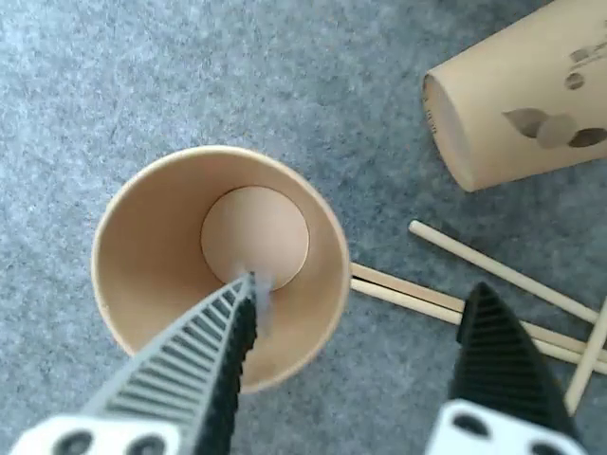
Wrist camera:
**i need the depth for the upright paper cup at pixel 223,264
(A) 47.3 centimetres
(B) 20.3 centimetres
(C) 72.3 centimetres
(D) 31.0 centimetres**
(B)

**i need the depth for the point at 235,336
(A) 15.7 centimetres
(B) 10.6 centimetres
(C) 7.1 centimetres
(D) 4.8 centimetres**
(B)

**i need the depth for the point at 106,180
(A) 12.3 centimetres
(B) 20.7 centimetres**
(B)

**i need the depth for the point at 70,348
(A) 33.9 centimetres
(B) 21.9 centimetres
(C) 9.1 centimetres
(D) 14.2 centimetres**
(B)

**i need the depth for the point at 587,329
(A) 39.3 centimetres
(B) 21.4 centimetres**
(B)

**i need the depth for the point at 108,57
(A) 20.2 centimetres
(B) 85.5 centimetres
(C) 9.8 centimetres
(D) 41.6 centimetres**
(A)

